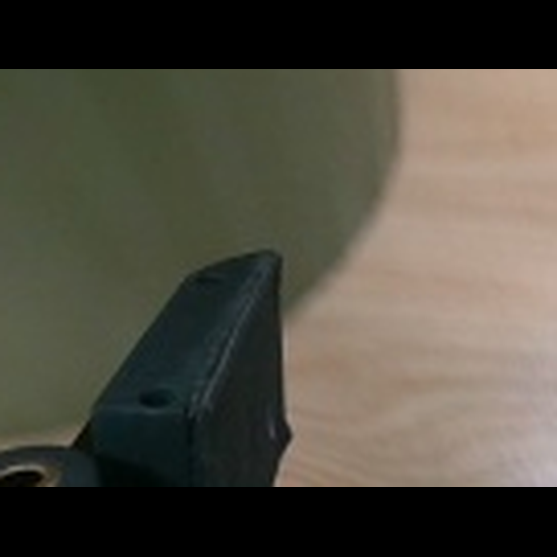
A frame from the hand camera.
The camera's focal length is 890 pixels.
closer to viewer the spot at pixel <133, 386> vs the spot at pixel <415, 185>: spot at pixel <133, 386>
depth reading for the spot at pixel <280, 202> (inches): 6.5
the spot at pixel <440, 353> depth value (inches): 6.9
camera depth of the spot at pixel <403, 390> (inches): 6.8
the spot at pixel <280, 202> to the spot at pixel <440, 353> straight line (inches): 1.7
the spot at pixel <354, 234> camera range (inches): 7.7
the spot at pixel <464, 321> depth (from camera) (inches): 7.0
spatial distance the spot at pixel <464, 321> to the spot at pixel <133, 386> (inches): 4.5
